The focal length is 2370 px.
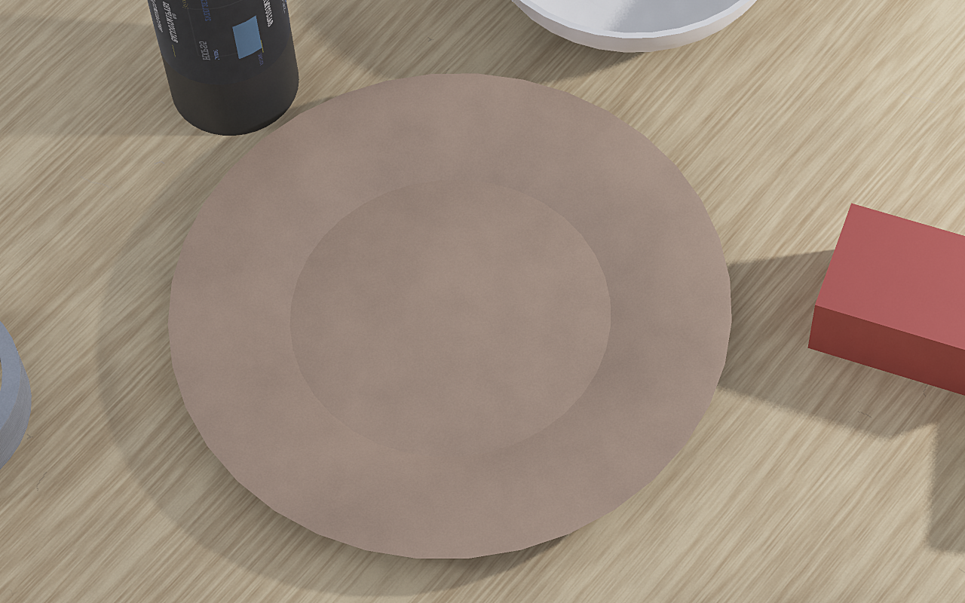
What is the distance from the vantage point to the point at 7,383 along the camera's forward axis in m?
1.00

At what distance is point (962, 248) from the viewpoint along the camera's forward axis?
100.2cm

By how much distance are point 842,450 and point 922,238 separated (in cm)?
9.6

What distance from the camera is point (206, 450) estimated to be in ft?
3.30

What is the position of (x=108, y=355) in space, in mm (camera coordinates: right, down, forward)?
(-163, 23, 1032)

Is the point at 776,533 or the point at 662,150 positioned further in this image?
the point at 662,150

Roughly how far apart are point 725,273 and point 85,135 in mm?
303

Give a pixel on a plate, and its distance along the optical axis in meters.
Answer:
[449, 316], 1.031 meters

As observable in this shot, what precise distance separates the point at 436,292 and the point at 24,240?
0.19 m

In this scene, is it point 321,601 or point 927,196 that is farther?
point 927,196

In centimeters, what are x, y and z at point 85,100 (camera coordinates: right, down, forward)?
(-18.5, -9.3, 110.2)

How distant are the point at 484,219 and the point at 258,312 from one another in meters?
0.11

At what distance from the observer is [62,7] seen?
3.710 ft

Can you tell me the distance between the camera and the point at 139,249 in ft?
3.48

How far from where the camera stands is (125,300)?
1046 mm

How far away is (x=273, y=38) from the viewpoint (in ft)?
3.44

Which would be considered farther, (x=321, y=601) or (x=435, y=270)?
(x=435, y=270)

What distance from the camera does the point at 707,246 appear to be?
1.03 meters
